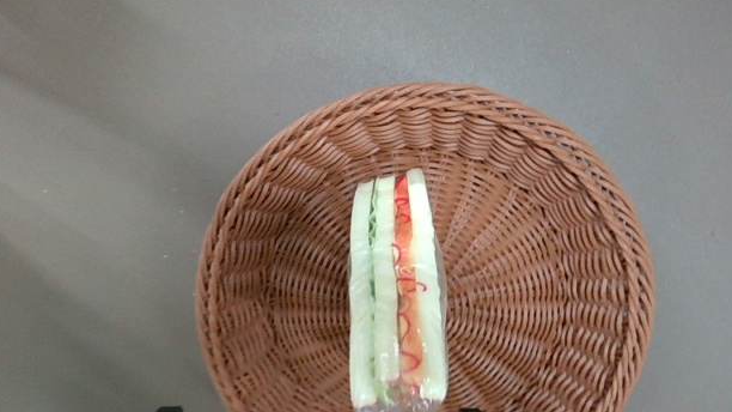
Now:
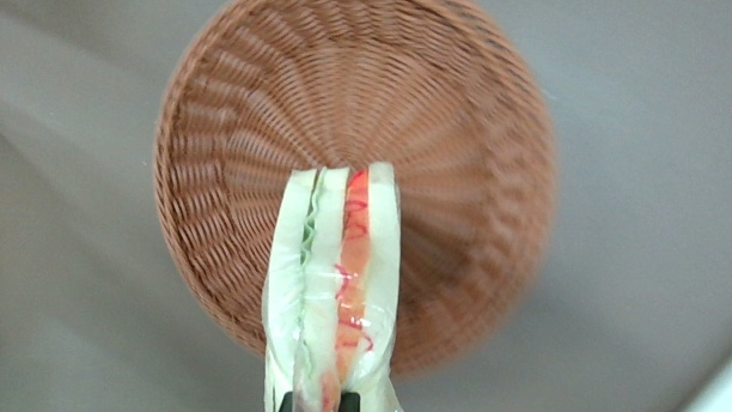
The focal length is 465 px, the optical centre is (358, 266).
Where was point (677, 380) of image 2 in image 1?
out of view
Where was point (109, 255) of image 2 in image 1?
[110, 356]
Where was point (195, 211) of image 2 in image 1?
[238, 324]
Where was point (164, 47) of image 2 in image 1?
[201, 131]
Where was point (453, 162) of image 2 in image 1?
[529, 284]
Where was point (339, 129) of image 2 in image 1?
hidden
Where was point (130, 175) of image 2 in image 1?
[146, 269]
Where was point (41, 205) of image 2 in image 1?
[23, 295]
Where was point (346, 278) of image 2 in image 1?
moved
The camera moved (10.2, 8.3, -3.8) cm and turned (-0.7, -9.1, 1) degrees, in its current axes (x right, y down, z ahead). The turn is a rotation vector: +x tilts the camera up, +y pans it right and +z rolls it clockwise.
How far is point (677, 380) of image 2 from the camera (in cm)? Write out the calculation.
Match in image 1: out of view, so can't triangulate
Depth by eye ≈ 35.9 cm
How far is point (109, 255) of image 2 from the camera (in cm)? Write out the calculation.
Match in image 1: (110, 356)
Lens distortion: small
Without the rotation = (110, 356) rotated by (0.7, 9.1, -1) degrees = (200, 348)
Parallax in y = 348 − 255 = 93 px
Pixels from centre = 348 − 266 = 82 px
Depth = (focal length × move down − pixels from centre × move ahead) ÷ parallax = (465 × 8.3 − 82 × (-3.8)) ÷ 93 = (3859.5 − (-311.6)) ÷ 93 = 4171.1 ÷ 93 = 44.9 cm
